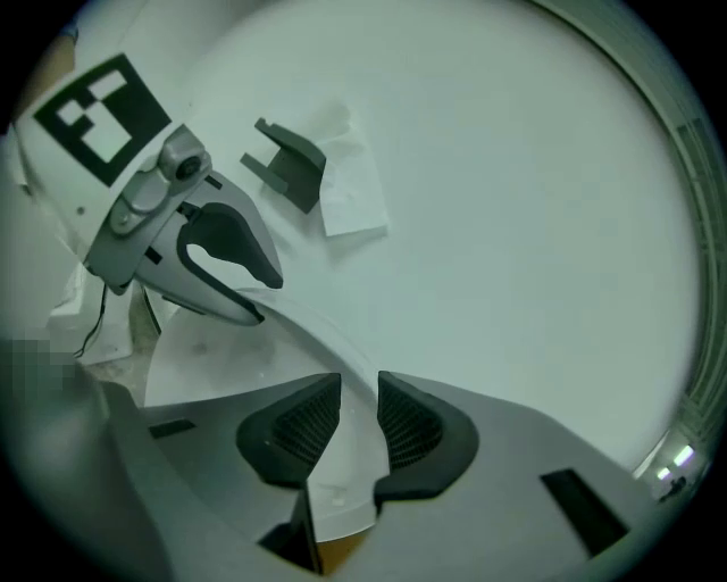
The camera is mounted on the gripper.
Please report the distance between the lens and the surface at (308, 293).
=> 33.7 centimeters
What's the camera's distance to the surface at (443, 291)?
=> 27.8 centimeters
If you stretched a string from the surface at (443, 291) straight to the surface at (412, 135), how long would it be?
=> 28.7 centimeters
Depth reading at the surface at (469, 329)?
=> 27.5 centimeters
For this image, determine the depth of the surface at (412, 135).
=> 24.4 centimeters
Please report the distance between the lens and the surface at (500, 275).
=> 25.0 centimeters
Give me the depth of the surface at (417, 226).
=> 27.2 centimeters
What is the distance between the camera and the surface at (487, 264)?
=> 25.3 centimeters
